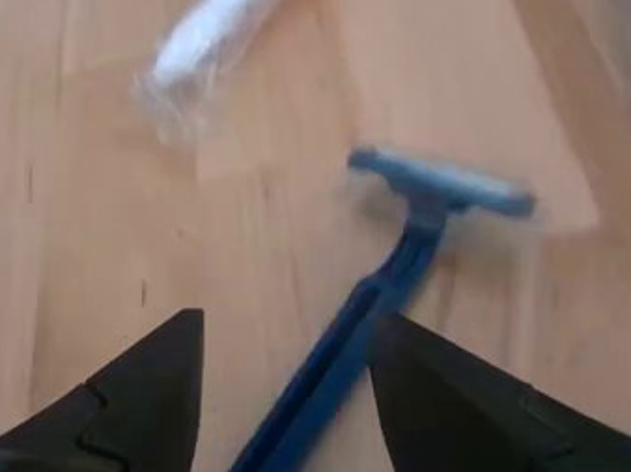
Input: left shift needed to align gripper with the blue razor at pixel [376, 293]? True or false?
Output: False.
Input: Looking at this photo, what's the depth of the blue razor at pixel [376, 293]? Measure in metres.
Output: 0.133
